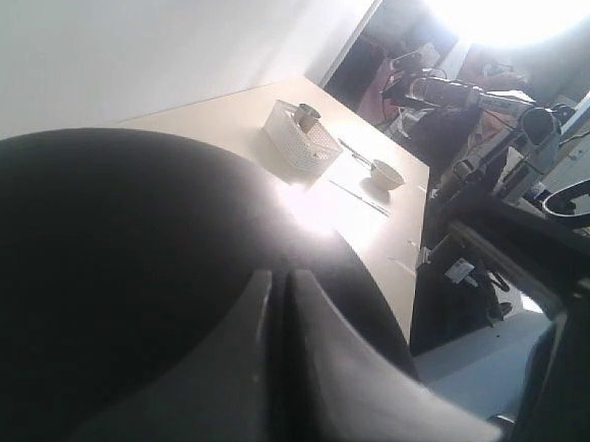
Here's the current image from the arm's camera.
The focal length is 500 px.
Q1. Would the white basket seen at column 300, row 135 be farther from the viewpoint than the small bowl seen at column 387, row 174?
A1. No

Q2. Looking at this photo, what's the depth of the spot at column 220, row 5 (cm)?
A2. Estimated at 92.7 cm.

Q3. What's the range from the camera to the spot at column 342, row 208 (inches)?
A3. It's 45.1 in away.

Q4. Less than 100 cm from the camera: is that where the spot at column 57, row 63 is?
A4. Yes

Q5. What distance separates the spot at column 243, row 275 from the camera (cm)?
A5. It's roughly 15.5 cm from the lens.

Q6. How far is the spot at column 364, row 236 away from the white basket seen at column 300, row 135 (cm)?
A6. About 28.2 cm apart.

